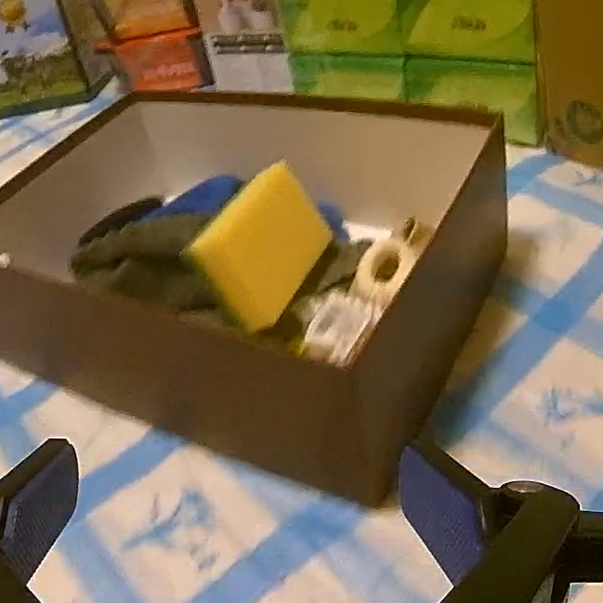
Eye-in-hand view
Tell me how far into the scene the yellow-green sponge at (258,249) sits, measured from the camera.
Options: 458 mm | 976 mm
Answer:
458 mm
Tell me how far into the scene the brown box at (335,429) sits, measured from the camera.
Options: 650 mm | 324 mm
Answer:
324 mm
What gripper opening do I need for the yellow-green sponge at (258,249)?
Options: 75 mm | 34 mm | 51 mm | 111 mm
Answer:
75 mm
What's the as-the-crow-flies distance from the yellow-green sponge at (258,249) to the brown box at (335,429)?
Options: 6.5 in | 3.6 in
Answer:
6.5 in
